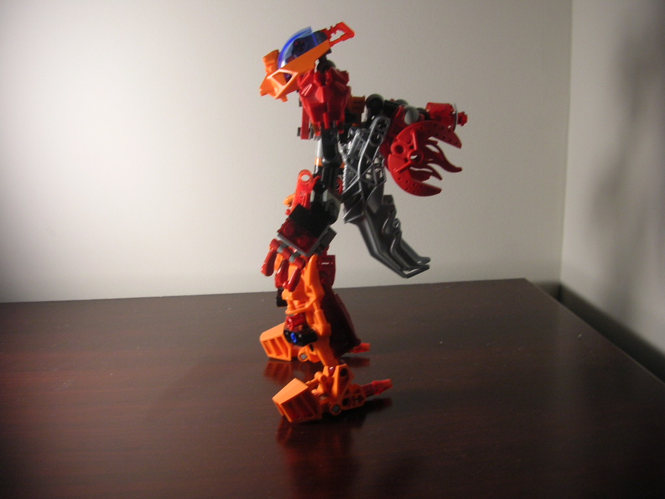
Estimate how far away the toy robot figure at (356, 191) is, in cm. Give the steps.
Edges: (338, 22), (338, 415)
True size ~ 23.4 cm
Apparent size = 415 - 22 = 393 px
Focal length ~ 670 px
Distance from the camera = focal length * true size / apparent size = 670 * 23.4 / 393 = 39.9 cm
